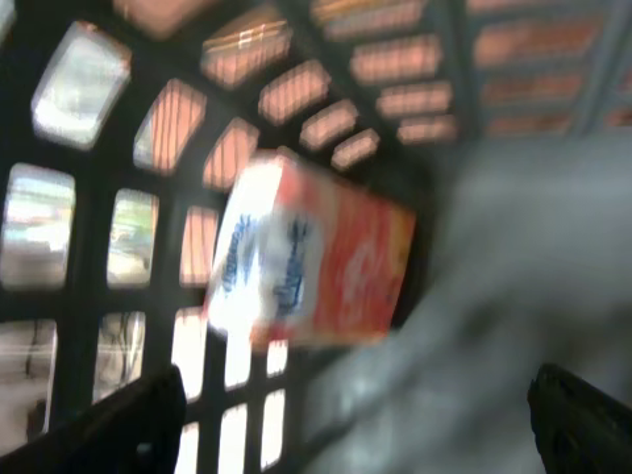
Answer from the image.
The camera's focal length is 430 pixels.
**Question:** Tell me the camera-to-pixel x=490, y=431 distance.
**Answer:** approximately 15.1 cm

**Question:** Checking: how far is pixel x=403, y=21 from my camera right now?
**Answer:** approximately 9.8 cm

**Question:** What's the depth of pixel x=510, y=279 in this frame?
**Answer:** approximately 15.4 cm

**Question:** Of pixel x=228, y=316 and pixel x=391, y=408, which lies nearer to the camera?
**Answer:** pixel x=228, y=316

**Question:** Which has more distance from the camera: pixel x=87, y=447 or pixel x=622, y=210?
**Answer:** pixel x=622, y=210

